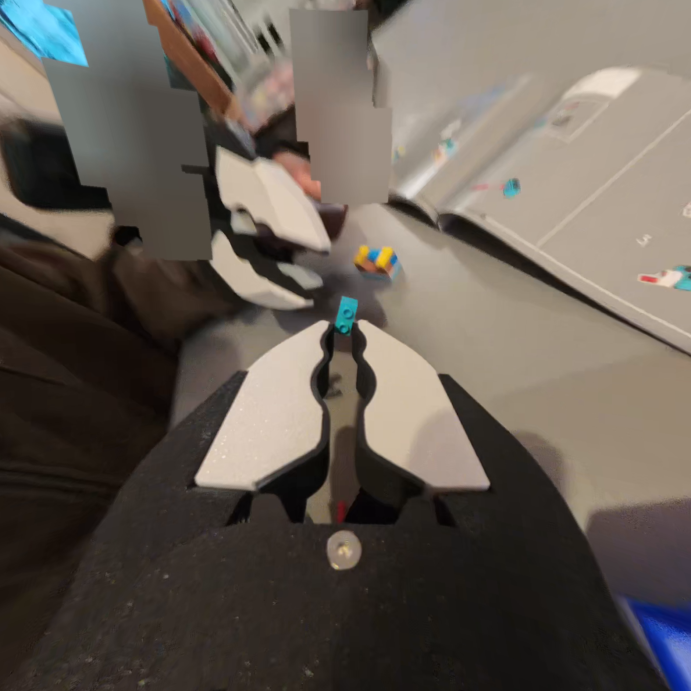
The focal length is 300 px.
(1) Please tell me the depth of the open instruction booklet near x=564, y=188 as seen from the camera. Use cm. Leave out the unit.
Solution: 17.1
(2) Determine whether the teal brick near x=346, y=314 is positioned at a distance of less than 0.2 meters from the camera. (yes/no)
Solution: Yes
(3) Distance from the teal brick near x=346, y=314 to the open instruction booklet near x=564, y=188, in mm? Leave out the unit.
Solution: 151
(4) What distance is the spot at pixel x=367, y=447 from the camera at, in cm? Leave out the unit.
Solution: 7.2
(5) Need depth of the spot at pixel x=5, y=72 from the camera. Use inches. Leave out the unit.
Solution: 92.8
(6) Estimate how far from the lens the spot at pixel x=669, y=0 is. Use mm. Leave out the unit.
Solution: 221
